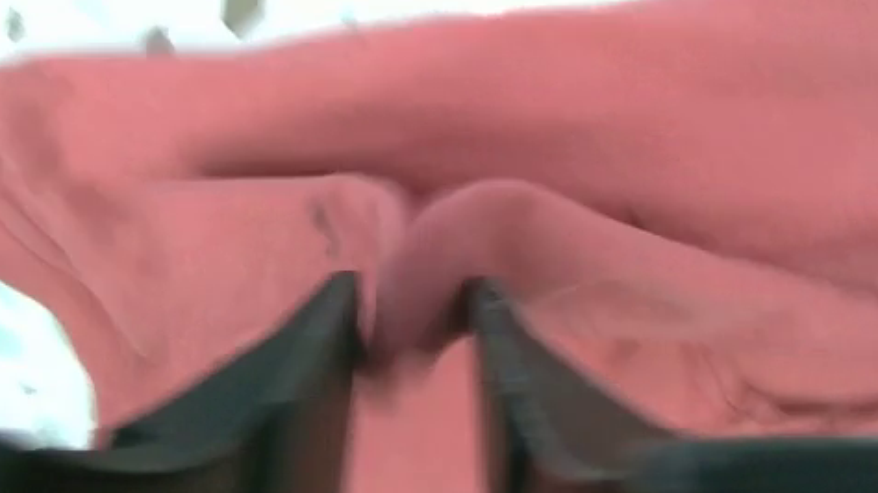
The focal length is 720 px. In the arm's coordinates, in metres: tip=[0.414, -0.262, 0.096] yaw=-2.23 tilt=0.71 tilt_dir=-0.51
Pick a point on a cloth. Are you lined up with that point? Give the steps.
Cloth: pixel (749, 193)
Spot straight below the gripper: (436, 247)
Error right in the image ≈ 0.086 m
Error up in the image ≈ 0.008 m
Image right, in the arm's axes = (cos(yaw), sin(yaw)) = (cos(-2.23), sin(-2.23)) = (-0.612, -0.790)
Image up, in the arm's axes = (-sin(yaw), cos(yaw)) = (0.790, -0.612)
Move = error right × image right + error up × image up = 0.086 × (-0.612, -0.790) + 0.008 × (0.790, -0.612) = (-0.046, -0.073) m
Goal = tip + move = (0.414, -0.262) + (-0.046, -0.073) = (0.368, -0.335) m
Length of the move = √((-0.046)² + (-0.073)²) = 0.086 m
Lined up (within 0.02 m)? 0.086 ≥ 0.02, so no
